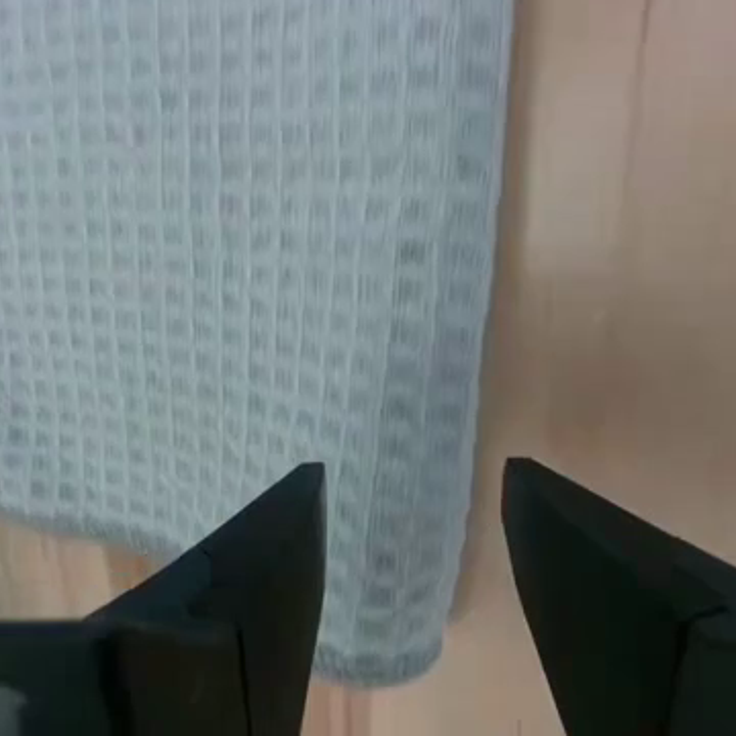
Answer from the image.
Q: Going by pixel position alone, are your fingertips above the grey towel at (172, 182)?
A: No.
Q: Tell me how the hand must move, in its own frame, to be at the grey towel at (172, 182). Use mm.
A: The TCP reaches the grey towel at (172, 182) after a tool-frame translation of 49 mm to the left, 45 mm up and 55 mm forward.
